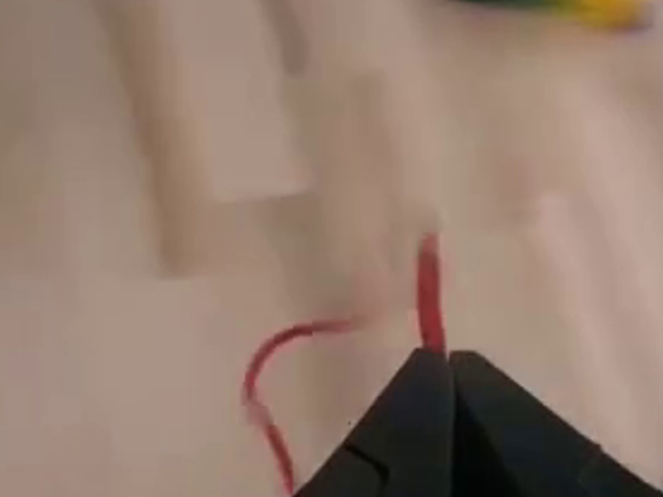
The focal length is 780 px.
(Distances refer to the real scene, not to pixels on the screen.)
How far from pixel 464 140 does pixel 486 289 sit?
0.068 meters

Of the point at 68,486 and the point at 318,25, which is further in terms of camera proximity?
the point at 318,25

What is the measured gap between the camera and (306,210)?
1.022 feet

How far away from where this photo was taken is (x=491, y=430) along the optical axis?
0.254 ft

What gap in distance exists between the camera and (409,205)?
325 millimetres

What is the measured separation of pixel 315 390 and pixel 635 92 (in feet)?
0.732

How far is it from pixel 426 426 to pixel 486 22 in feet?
1.053

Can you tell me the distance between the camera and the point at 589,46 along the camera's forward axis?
1.246ft

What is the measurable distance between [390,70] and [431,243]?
3.19 inches

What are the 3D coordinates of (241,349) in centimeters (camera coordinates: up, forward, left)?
(-3.7, 28.8, 3.2)

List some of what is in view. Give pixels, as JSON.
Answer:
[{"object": "red rubber band", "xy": [282, 375]}]

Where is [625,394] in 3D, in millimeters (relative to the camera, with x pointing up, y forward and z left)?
(-63, 323, -126)

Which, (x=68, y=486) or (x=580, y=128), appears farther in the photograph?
(x=580, y=128)

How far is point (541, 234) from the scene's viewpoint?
337 millimetres

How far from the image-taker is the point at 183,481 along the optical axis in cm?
26.8

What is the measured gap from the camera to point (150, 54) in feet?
1.033

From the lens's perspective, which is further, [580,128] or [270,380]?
[580,128]

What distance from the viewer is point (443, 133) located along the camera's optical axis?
340 millimetres
